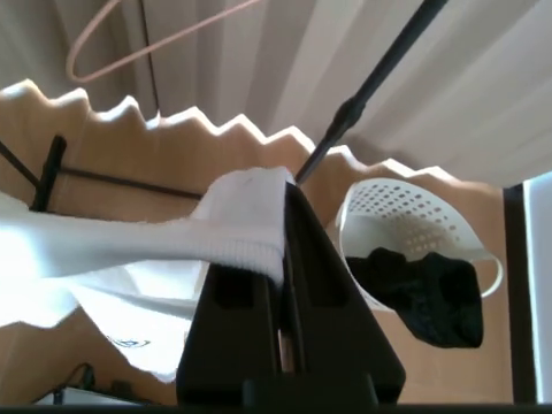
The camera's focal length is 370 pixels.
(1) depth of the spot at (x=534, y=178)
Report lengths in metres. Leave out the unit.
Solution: 1.49
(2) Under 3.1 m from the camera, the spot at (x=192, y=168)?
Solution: Yes
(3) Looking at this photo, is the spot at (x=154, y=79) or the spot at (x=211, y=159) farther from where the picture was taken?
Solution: spot at (x=211, y=159)
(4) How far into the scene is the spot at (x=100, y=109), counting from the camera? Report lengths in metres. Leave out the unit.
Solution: 1.31
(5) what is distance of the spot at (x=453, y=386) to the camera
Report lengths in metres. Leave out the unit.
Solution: 1.34
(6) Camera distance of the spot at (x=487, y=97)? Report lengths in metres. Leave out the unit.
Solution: 1.08
